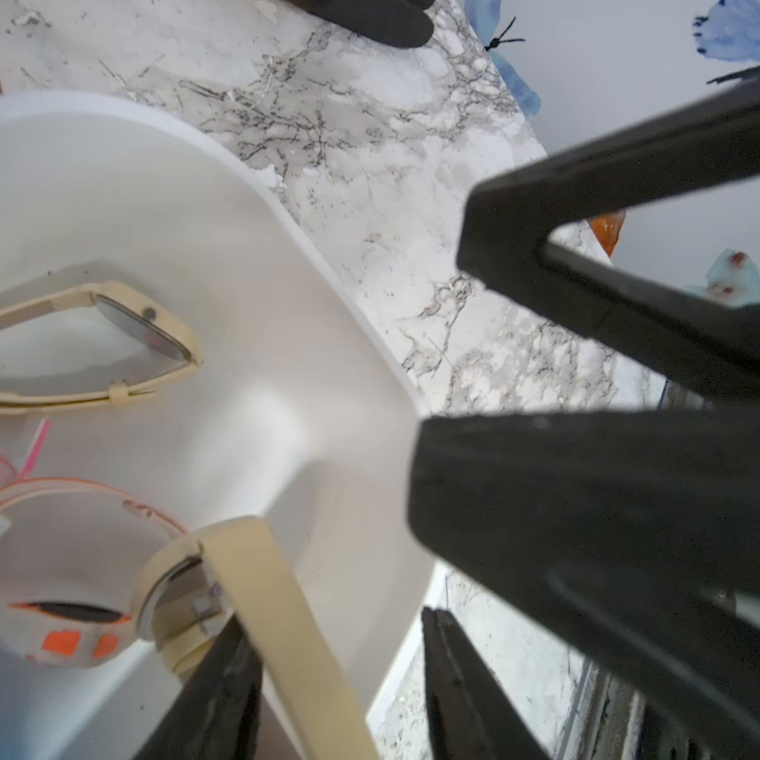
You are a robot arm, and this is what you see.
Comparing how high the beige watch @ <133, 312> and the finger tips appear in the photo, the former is higher.
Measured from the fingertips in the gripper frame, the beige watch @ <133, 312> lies 0.063 meters to the left, 0.048 meters up and 0.064 meters forward.
